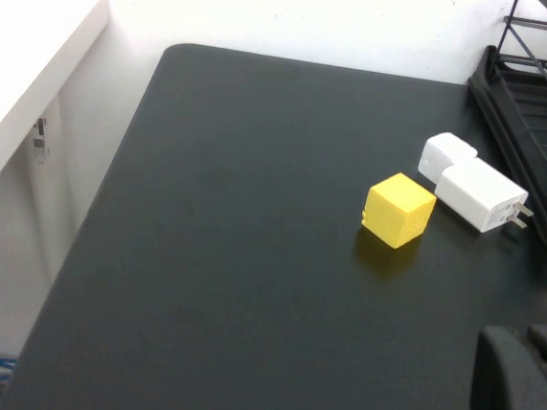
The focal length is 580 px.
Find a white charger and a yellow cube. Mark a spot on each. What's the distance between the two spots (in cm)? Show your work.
White charger: at (472, 188), depth ≈ 46.6 cm
Yellow cube: at (399, 205), depth ≈ 42.2 cm
Gap in the image plane ≈ 6.8 cm
Depth gap = 46.6 - 42.2 = 4.4 cm
Straight-line distance = √(gap in the image plane² + depth gap²) = √(6.8² + 4.4²) = 8.1 cm
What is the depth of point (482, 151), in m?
0.571
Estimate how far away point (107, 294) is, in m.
0.364
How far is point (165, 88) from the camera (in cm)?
57.9
